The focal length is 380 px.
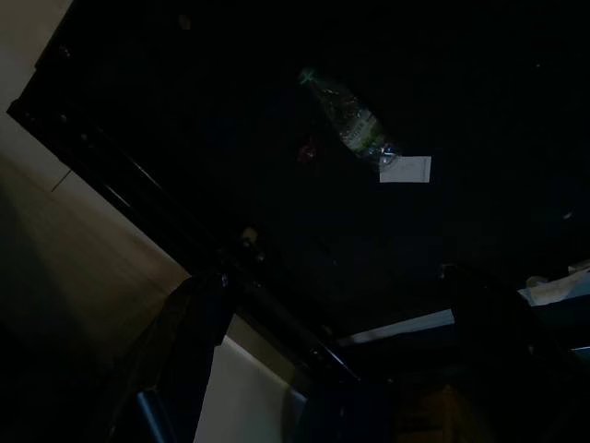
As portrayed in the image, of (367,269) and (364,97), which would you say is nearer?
(364,97)

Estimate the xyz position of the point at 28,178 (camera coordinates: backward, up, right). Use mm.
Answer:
(-882, 100, -638)

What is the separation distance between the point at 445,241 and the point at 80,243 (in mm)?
907

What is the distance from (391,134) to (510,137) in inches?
6.92

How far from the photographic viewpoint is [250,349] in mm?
1015

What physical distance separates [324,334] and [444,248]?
344 millimetres

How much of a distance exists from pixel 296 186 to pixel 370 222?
154mm

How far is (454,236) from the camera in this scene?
691mm

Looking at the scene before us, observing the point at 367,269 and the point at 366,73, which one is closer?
the point at 366,73

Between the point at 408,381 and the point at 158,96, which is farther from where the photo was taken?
the point at 408,381

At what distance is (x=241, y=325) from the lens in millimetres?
969

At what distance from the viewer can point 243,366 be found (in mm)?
1011

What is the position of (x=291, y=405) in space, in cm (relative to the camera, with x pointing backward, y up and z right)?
(-107.3, -52.8, -1.9)

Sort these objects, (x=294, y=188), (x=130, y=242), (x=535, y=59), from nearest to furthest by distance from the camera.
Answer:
(x=535, y=59) < (x=294, y=188) < (x=130, y=242)

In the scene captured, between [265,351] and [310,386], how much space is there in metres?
0.161

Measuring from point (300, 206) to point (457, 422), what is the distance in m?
0.761

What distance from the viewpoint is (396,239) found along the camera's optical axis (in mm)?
723

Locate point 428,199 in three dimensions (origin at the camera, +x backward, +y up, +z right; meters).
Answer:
(-0.647, 0.036, 0.223)

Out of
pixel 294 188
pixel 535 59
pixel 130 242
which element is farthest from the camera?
pixel 130 242

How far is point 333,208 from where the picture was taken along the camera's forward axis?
70.2cm

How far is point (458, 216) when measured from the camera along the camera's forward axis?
660mm

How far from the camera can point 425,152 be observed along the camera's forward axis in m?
0.593

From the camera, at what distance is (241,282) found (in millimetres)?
770
